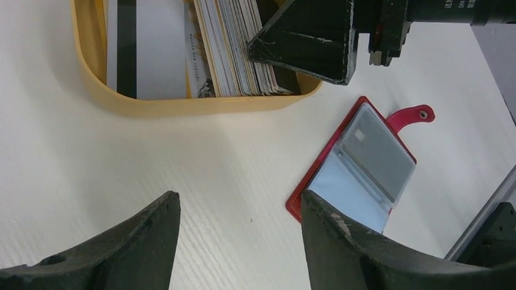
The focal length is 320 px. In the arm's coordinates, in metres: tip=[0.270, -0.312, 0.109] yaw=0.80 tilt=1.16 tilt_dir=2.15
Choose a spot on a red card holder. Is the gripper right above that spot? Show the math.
Red card holder: at (415, 114)
Going straight down, the gripper lands at: (182, 210)
Offset right in the image ≈ 0.244 m
Offset up in the image ≈ 0.105 m
Image right, in the arm's axes = (cos(yaw), sin(yaw)) = (cos(0.80), sin(0.80)) = (0.697, 0.717)
Image up, in the arm's axes = (-sin(yaw), cos(yaw)) = (-0.717, 0.697)
Move = offset right * image right + offset up * image up = 0.244 * (0.697, 0.717) + 0.105 * (-0.717, 0.697) = (0.095, 0.248) m
Target = tip + move = (0.270, -0.312) + (0.095, 0.248) = (0.365, -0.064) m
Length of the move = sqrt(0.095^2 + 0.248^2) = 0.266 m
Lined up (within 0.02 m)? 0.266 >= 0.02, so no
